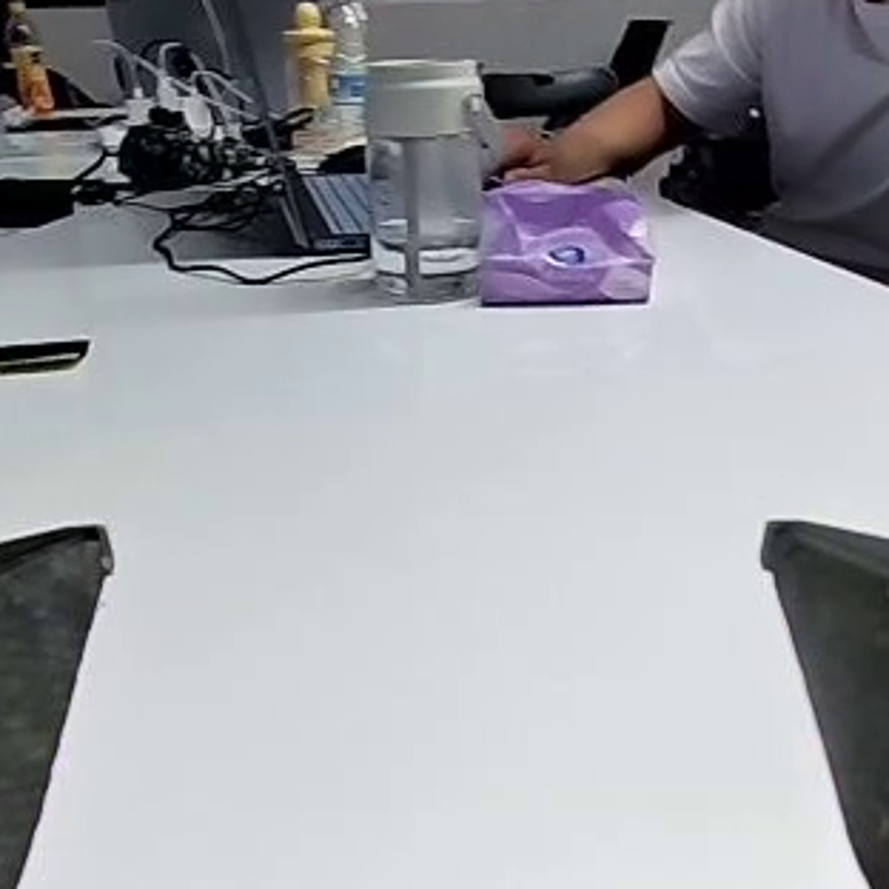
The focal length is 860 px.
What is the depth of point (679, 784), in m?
0.229
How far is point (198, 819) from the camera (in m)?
0.220
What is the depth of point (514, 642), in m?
0.280
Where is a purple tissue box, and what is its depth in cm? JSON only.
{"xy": [568, 240], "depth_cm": 58.6}
